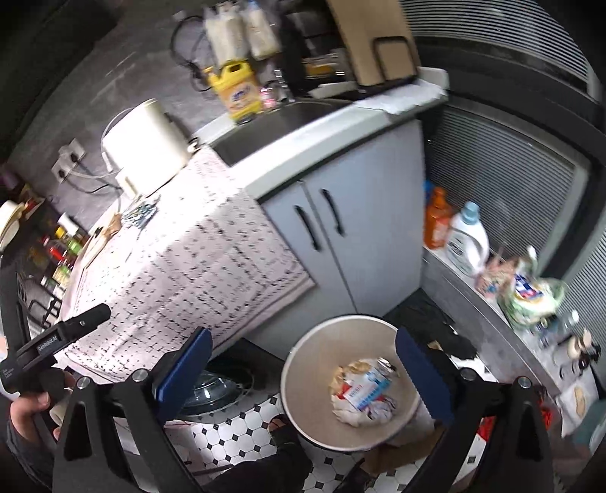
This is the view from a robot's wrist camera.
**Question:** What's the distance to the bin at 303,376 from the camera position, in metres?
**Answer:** Estimated at 0.423 metres.

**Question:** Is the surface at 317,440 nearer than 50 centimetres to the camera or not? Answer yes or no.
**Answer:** yes

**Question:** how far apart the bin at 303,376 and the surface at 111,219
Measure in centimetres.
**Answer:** approx 82.2 centimetres

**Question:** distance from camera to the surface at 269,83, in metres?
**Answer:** Roughly 0.530 metres.

